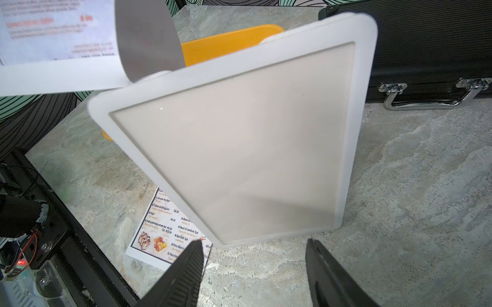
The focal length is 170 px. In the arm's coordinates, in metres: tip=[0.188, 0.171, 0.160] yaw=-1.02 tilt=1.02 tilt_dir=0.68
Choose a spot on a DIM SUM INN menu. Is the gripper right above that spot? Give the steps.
DIM SUM INN menu: pixel (166, 231)
Spot straight below the gripper: (274, 258)
Error right in the image ≈ -0.166 m
Error up in the image ≈ 0.033 m
Image right, in the arm's axes = (cos(yaw), sin(yaw)) = (cos(-1.02), sin(-1.02)) = (0.523, -0.852)
Image up, in the arm's axes = (-sin(yaw), cos(yaw)) = (0.852, 0.523)
Move = error right × image right + error up × image up = -0.166 × (0.523, -0.852) + 0.033 × (0.852, 0.523) = (-0.059, 0.159) m
Target = tip + move = (0.188, 0.171) + (-0.059, 0.159) = (0.129, 0.330) m
Length of the move = √((-0.059)² + 0.159²) = 0.170 m
Lined up (within 0.02 m)? 0.170 ≥ 0.02, so no
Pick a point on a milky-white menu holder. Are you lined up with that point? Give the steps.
Milky-white menu holder: pixel (238, 129)
Spot straight below the gripper: (274, 258)
Error right in the image ≈ -0.005 m
Error up in the image ≈ 0.066 m
Image right, in the arm's axes = (cos(yaw), sin(yaw)) = (cos(-1.02), sin(-1.02)) = (0.523, -0.852)
Image up, in the arm's axes = (-sin(yaw), cos(yaw)) = (0.852, 0.523)
Move = error right × image right + error up × image up = -0.005 × (0.523, -0.852) + 0.066 × (0.852, 0.523) = (0.054, 0.039) m
Target = tip + move = (0.188, 0.171) + (0.054, 0.039) = (0.242, 0.210) m
Length of the move = √(0.054² + 0.039²) = 0.067 m
Lined up (within 0.02 m)? 0.067 ≥ 0.02, so no
